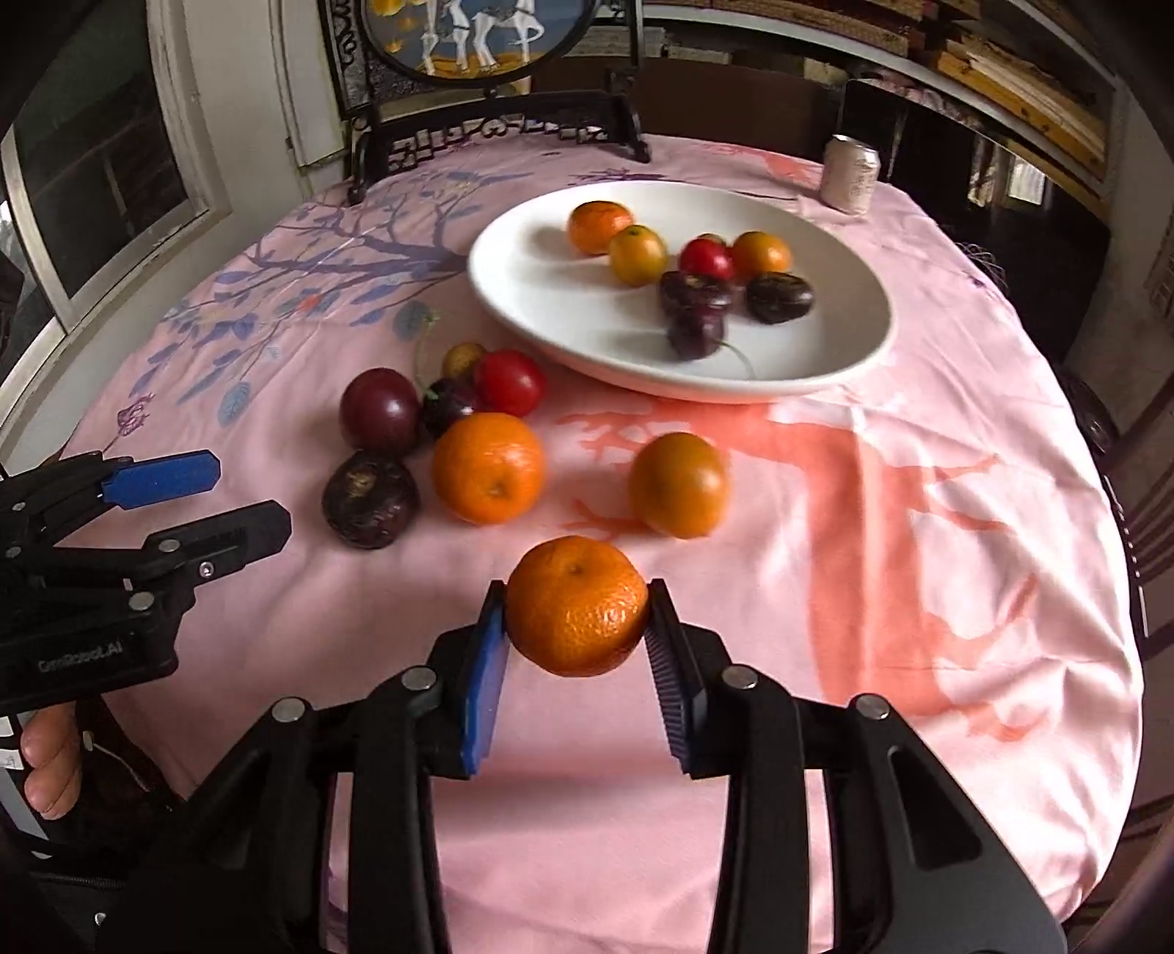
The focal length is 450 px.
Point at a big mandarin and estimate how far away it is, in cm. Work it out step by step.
Pixel: (679, 485)
Opposite edges: (678, 432), (678, 538)
Apparent size = 538 − 432 = 106 px
Actual size ≈ 3.6 cm
Depth = focal length × actual size ÷ apparent size = 450 × 3.6 ÷ 106 = 15.3 cm
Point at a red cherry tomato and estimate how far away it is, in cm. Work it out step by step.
Pixel: (507, 379)
Opposite edges: (481, 359), (538, 403)
Apparent size = √((538 − 481)² + (403 − 359)²) = 72 px
Actual size ≈ 3.2 cm
Depth = focal length × actual size ÷ apparent size = 450 × 3.2 ÷ 72 = 20.0 cm
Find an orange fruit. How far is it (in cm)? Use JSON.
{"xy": [577, 601], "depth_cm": 10.3}
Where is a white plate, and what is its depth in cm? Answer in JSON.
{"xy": [564, 299], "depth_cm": 24.6}
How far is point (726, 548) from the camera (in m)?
0.161
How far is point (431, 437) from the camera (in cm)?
19.3
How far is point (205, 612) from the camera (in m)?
0.141
